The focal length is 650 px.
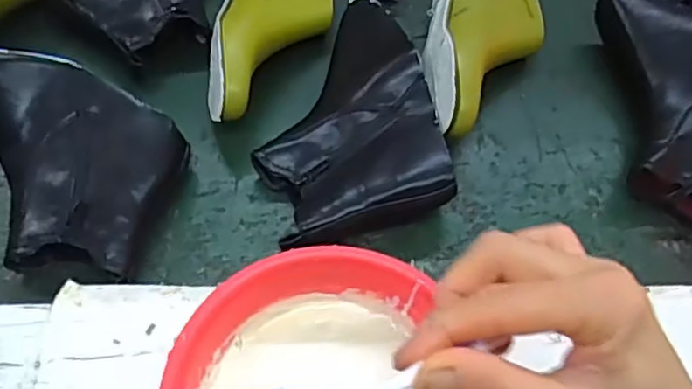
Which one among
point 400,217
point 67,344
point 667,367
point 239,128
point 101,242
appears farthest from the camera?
point 239,128

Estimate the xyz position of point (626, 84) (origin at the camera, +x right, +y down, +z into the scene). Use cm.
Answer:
(28.0, -11.0, 65.4)

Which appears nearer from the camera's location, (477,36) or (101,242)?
(101,242)

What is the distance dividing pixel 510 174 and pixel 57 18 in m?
0.464

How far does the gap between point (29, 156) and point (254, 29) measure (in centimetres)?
22.2

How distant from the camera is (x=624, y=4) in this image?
0.651 metres

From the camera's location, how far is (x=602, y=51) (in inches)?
26.70

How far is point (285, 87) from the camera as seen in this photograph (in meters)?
0.650

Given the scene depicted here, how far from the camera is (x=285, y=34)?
624 millimetres

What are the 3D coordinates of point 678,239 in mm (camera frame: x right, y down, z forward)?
(287, 39, 566)

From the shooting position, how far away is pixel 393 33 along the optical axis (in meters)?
0.601

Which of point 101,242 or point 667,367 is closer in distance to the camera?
point 667,367

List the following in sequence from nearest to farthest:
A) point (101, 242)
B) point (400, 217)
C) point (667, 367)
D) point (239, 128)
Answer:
point (667, 367)
point (101, 242)
point (400, 217)
point (239, 128)

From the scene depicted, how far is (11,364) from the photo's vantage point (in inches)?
17.23

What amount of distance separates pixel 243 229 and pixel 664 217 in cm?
36.3

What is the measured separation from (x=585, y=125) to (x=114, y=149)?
17.05 inches

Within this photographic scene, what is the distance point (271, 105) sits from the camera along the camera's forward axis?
0.634 m

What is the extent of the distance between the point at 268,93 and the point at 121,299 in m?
0.261

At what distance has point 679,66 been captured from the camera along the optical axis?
61.9cm

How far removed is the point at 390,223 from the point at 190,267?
0.169 m

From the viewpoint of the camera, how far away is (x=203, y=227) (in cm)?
55.2

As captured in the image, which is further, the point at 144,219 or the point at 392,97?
the point at 392,97

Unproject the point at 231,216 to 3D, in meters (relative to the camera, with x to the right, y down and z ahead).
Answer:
(-0.098, 0.019, 0.560)
